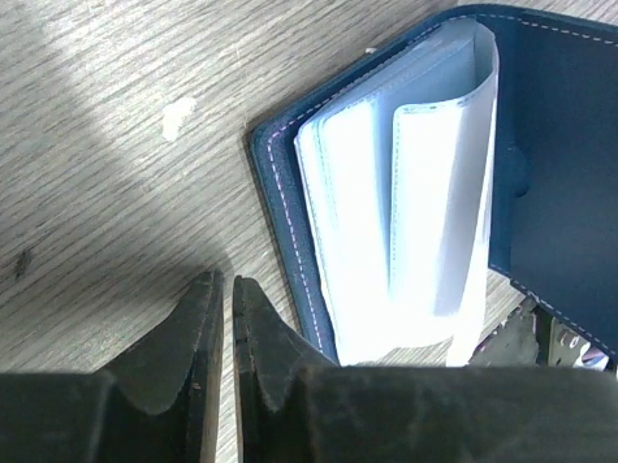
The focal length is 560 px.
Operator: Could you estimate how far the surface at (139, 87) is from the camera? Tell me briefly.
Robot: Around 11.4 centimetres.
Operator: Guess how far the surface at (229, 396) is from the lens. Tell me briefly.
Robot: 17.7 centimetres, roughly.
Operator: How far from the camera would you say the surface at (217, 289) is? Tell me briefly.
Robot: That's 13.8 centimetres.
